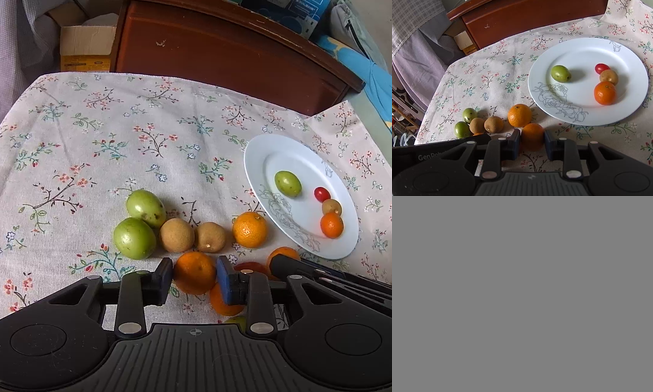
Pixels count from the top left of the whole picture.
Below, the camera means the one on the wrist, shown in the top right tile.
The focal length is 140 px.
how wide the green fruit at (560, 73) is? Just about 3.5 centimetres.
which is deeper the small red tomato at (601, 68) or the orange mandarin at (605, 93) The small red tomato, it's more distant.
